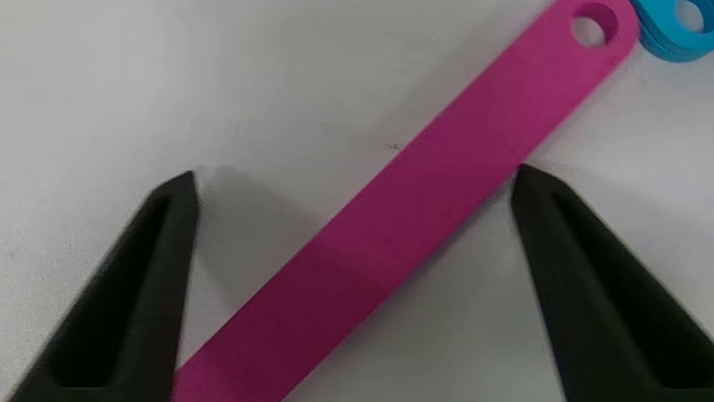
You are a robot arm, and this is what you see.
Determine whether the loose pink strip at [400, 228] or the spot at pixel [607, 306] is closer to the camera.
the spot at pixel [607, 306]

How far off is the spot at pixel [58, 240] from whoever took this picture? Roughly is fine.
approximately 122mm

The spot at pixel [235, 71] — depth? Roughly is fine.
approximately 127mm

